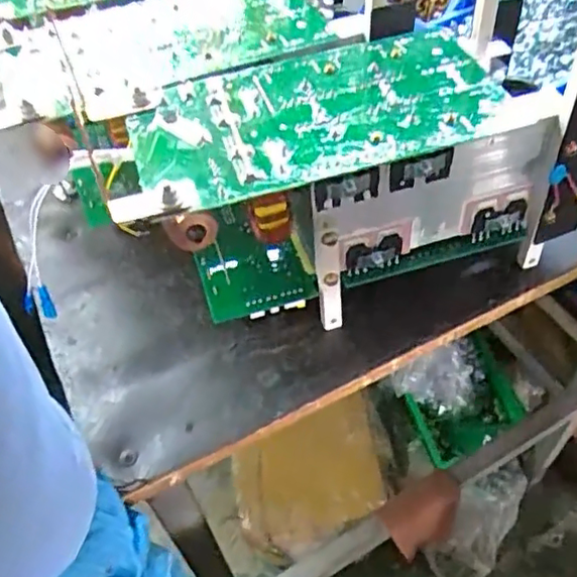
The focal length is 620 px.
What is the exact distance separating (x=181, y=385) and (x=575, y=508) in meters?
0.953

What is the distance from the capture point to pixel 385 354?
0.421m

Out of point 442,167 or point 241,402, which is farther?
point 241,402

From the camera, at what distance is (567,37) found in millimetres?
555

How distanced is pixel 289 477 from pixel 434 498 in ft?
0.942

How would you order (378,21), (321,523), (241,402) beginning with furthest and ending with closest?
(321,523) → (378,21) → (241,402)

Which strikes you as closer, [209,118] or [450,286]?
[209,118]

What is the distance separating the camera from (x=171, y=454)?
1.260 ft

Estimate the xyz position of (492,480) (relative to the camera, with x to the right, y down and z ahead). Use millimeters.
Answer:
(367, 345, 1095)

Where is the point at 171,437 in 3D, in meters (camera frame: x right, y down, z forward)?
(-0.073, 0.094, 0.392)

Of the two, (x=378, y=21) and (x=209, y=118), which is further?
(x=378, y=21)

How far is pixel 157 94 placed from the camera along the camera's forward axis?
396 mm

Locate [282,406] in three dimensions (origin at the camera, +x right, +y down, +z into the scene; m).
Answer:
(-0.004, 0.076, 0.398)

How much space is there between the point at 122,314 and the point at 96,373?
0.053m

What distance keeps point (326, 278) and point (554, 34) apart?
0.357 m

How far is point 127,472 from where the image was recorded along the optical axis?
1.236 feet

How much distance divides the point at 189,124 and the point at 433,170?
14.8 centimetres

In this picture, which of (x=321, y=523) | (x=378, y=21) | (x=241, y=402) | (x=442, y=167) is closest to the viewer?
(x=442, y=167)

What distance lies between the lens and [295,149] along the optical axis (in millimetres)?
351

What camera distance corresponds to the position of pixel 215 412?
0.399m

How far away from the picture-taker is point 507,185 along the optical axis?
0.403 meters

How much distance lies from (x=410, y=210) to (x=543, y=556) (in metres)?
0.907

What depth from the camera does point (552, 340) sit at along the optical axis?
0.930 m
